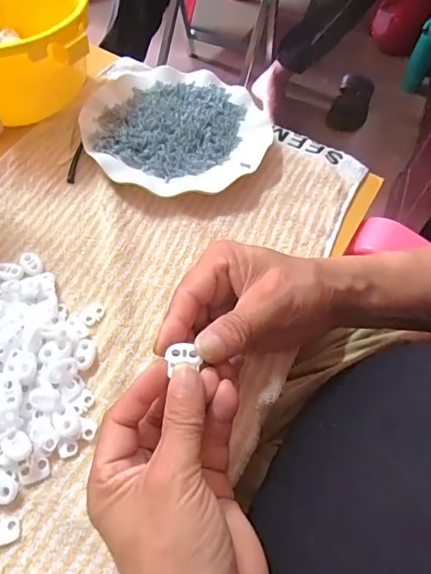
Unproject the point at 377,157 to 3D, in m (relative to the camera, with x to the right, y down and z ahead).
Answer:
(0.498, -0.408, 1.401)

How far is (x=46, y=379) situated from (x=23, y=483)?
0.205 ft

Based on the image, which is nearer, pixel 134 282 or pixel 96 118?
pixel 134 282

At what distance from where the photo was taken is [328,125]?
1362mm

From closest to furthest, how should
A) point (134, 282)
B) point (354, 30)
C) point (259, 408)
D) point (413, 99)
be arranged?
point (259, 408), point (134, 282), point (413, 99), point (354, 30)

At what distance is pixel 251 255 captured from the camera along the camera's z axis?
30.0 cm

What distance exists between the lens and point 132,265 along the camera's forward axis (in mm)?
377

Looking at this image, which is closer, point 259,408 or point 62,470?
point 62,470

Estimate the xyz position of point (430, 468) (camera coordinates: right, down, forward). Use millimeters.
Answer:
(103, 86, 240)

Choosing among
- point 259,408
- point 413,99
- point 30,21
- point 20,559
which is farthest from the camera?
point 413,99

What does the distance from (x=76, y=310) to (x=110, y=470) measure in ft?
0.454

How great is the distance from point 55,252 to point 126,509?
0.218m

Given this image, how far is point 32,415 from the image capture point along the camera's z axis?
12.08 inches

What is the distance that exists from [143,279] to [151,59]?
1247 mm

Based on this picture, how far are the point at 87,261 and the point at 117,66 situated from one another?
0.283m

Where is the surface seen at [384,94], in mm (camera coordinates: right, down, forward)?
(488, -566, 1299)

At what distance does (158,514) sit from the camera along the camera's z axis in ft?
0.731

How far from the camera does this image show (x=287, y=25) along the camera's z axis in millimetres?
1410

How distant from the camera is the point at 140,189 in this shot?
393mm

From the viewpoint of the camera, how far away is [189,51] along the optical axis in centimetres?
140.1

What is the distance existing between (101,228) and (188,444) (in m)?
0.215

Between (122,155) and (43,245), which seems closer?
(43,245)

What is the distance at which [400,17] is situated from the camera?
138.5 cm
